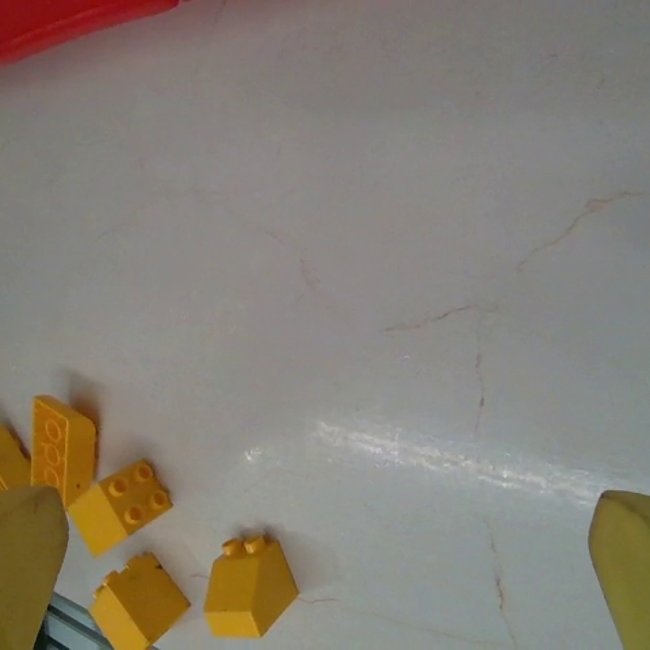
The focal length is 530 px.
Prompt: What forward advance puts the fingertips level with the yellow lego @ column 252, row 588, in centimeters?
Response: About 8.9 cm, forward only.

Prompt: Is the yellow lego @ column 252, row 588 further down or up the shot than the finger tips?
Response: The yellow lego @ column 252, row 588 is further down in the shot.

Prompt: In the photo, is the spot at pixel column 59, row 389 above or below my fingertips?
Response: The spot at pixel column 59, row 389 appears above the fingertips in the photo.

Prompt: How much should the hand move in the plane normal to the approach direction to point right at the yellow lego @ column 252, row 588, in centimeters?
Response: Go 3.3 cm to the left and 13.9 cm down.

